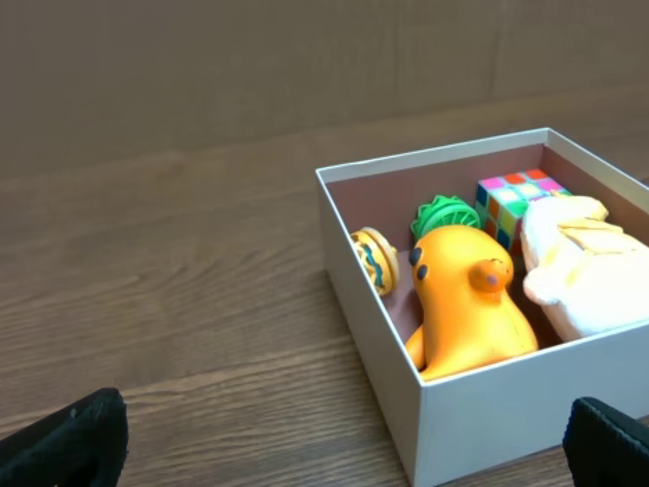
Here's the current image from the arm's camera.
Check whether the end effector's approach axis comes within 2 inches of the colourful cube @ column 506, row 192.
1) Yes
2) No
2)

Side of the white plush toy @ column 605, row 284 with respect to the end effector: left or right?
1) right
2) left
1)

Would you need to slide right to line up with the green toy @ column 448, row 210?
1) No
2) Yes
2)

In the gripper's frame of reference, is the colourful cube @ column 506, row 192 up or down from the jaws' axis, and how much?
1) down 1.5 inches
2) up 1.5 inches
1)

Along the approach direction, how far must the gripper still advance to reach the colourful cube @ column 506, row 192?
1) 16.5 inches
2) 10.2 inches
2)

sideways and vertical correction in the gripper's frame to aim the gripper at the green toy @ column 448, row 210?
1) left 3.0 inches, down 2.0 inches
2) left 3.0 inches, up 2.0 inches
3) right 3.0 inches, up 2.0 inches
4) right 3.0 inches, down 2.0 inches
4)

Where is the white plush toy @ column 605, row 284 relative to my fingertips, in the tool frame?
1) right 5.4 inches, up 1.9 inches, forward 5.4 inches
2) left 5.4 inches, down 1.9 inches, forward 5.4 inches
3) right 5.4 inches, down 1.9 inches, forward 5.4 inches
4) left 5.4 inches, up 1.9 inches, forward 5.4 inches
3)

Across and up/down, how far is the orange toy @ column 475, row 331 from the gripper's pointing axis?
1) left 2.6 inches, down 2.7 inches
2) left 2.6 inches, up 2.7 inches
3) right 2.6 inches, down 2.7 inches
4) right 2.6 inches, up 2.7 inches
3)

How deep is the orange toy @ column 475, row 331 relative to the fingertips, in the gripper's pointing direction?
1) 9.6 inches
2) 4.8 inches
2)

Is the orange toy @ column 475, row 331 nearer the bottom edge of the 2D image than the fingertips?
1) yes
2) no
2)

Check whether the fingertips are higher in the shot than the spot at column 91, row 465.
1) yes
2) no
1)

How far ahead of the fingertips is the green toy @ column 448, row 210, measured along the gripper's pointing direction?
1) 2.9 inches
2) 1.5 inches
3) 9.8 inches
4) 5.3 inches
3)

